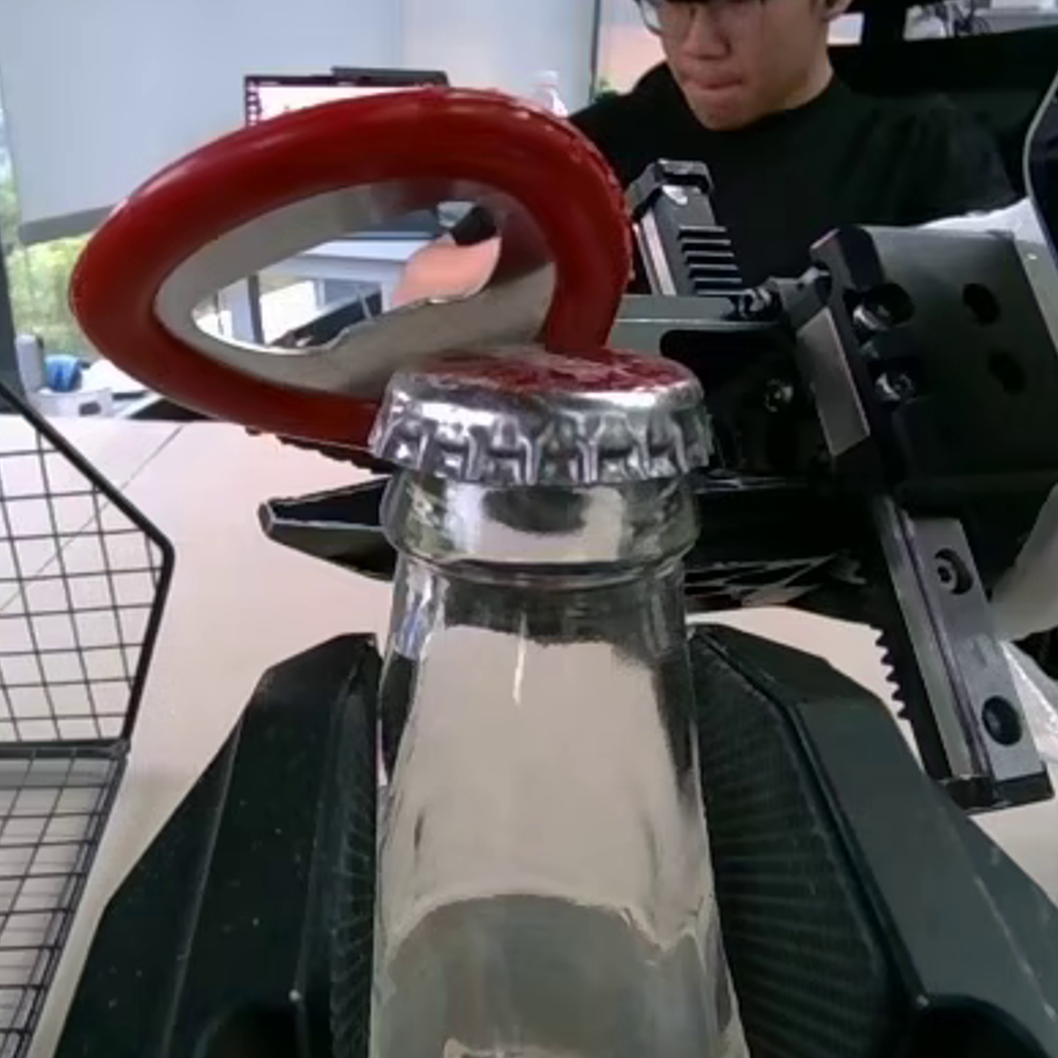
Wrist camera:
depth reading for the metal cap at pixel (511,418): 75 millimetres
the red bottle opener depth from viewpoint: 78 millimetres
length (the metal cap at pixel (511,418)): 25 millimetres
